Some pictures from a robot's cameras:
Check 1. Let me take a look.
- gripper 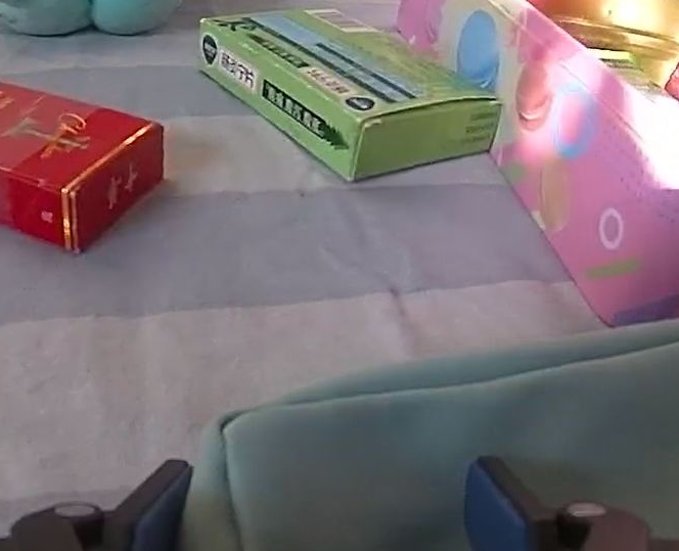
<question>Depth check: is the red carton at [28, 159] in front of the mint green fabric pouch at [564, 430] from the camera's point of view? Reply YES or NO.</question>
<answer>NO</answer>
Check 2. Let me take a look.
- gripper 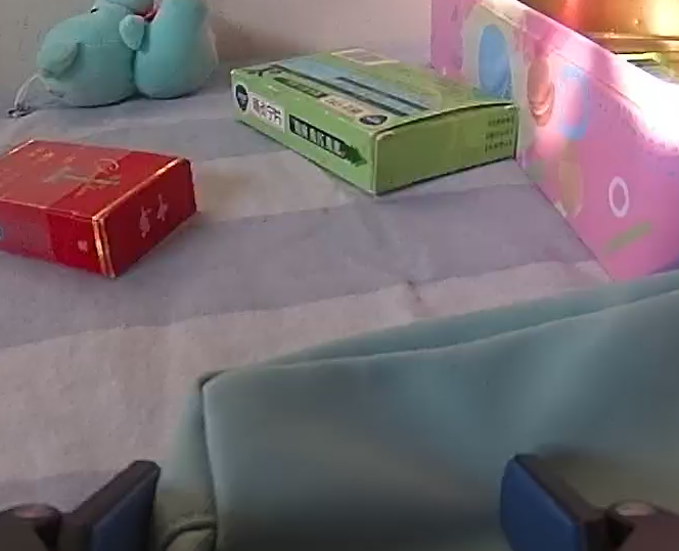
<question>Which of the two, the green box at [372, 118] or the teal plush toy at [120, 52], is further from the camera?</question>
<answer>The teal plush toy, it's more distant.</answer>
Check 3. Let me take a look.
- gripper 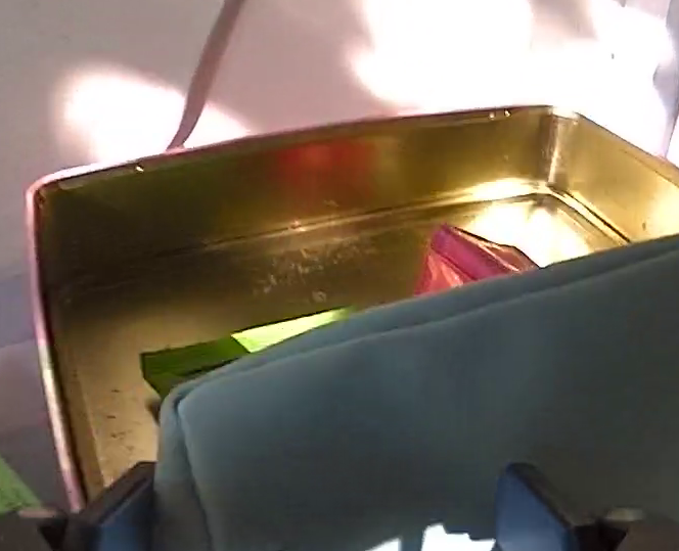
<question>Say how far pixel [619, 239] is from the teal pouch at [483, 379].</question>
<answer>It comes to 0.295 m.</answer>
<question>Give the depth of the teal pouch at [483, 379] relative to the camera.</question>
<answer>Roughly 0.160 m from the viewpoint.</answer>
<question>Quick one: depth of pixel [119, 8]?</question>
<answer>Around 0.364 m.</answer>
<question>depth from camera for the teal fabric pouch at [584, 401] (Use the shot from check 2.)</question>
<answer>0.165 m from the camera.</answer>
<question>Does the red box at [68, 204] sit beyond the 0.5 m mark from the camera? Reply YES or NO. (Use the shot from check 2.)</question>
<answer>NO</answer>
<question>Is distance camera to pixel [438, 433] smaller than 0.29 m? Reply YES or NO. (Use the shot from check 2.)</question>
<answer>YES</answer>
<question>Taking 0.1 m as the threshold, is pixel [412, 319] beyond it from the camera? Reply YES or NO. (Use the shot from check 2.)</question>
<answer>YES</answer>
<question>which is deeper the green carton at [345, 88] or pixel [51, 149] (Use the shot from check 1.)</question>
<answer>The more distant is the green carton at [345, 88].</answer>
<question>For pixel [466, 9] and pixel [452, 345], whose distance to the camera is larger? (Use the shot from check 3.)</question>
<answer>Pixel [466, 9] lies farther out.</answer>
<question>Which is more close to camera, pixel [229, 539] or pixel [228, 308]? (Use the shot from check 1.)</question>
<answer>Should be pixel [229, 539].</answer>
